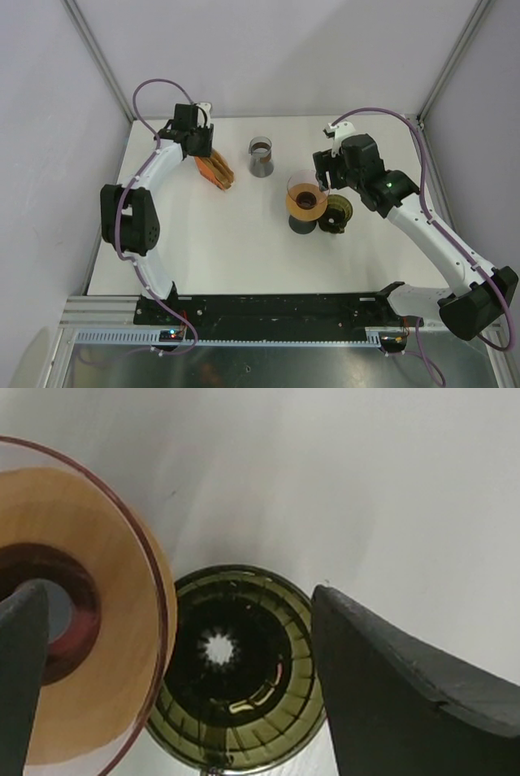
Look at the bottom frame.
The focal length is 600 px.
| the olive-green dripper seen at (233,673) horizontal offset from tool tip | right: 1.3 inches |
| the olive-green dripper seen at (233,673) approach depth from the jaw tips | 3.2 inches |
